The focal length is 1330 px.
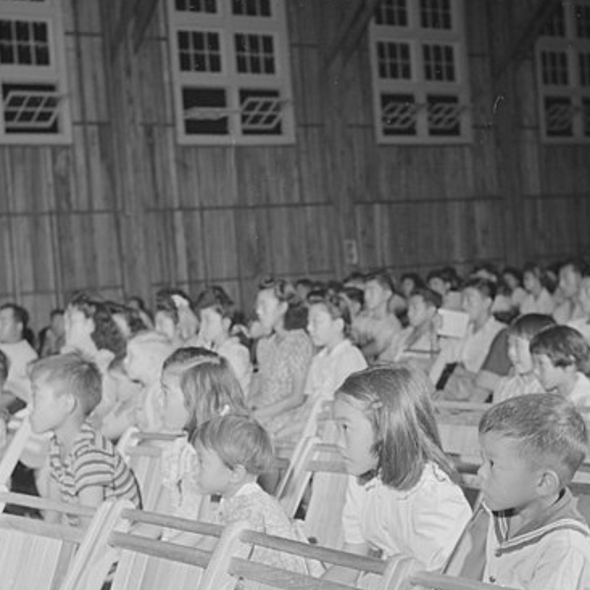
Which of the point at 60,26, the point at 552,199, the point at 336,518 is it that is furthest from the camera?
the point at 552,199

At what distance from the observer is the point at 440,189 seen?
1871cm

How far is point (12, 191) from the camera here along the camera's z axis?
1532 cm

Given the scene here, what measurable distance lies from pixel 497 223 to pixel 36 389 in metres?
15.3

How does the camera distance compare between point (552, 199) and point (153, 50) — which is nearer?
point (153, 50)

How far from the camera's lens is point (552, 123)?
65.7 feet

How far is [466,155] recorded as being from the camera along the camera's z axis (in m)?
19.0

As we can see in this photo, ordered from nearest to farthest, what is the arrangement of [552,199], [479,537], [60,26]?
[479,537] < [60,26] < [552,199]

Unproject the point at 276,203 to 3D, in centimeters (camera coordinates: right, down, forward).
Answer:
(-24, -117, 1712)

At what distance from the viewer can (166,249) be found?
53.4ft

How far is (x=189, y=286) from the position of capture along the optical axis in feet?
53.7

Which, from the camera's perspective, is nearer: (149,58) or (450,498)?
(450,498)

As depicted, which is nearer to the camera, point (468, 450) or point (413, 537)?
point (413, 537)

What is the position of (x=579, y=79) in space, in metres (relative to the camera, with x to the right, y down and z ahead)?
(4.38, -3.31, 20.51)

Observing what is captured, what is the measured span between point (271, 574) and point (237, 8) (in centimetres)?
1515

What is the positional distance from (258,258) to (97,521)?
549 inches

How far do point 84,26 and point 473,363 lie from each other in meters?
8.13

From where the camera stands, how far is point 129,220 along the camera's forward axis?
1604 centimetres

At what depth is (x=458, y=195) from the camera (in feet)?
61.8

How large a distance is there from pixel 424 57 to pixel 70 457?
1518cm

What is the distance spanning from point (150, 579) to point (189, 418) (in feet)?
4.95

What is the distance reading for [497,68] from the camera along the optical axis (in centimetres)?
1930

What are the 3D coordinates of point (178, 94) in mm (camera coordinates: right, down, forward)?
(-1442, -2475, 16485)
